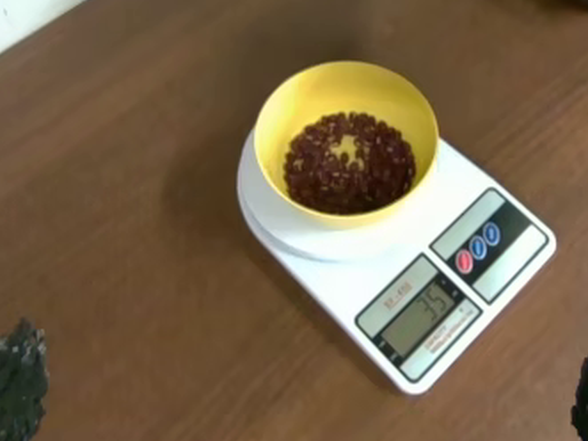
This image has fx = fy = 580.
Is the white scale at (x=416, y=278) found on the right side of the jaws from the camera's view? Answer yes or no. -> Yes
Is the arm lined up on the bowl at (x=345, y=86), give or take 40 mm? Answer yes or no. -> No
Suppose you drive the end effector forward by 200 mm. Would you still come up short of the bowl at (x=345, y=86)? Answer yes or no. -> Yes
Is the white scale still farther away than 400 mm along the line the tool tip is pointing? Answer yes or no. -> No
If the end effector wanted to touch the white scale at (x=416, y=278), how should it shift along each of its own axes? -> 64 mm right / 167 mm down / 247 mm forward
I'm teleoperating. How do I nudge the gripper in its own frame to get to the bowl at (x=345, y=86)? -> 17 mm right / 60 mm down / 330 mm forward
